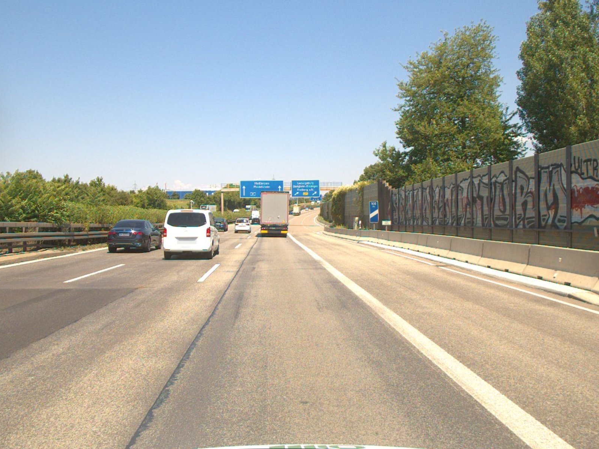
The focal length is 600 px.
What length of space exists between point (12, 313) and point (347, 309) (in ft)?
18.6

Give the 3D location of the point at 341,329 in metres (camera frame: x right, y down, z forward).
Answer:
(0.61, 1.44, 8.73)

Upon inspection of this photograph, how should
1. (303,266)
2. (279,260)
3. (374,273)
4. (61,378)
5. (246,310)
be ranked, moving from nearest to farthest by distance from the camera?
(61,378), (246,310), (374,273), (303,266), (279,260)

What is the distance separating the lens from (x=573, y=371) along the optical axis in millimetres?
6408

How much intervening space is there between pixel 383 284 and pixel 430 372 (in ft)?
27.7

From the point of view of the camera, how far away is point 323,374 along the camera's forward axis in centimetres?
614

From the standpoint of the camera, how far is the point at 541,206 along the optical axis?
18466mm

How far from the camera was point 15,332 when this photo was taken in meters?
8.31

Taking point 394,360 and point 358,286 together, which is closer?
point 394,360

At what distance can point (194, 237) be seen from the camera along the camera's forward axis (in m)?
21.5

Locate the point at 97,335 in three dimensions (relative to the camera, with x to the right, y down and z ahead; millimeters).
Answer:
(-2732, 1438, 8130)

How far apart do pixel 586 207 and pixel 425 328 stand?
9.17 meters

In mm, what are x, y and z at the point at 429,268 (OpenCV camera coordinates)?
(4194, 1358, 19638)

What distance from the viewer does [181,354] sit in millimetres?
6978

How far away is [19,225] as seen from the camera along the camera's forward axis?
22930 millimetres

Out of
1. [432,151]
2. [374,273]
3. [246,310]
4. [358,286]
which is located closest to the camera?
[246,310]

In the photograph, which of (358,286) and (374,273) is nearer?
(358,286)

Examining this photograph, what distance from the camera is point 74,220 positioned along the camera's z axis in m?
30.4

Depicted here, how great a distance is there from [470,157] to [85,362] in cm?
4628

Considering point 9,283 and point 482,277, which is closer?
point 9,283

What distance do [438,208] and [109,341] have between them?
78.6ft

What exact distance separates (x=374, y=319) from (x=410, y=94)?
3747 centimetres

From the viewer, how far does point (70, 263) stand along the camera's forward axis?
2142 cm
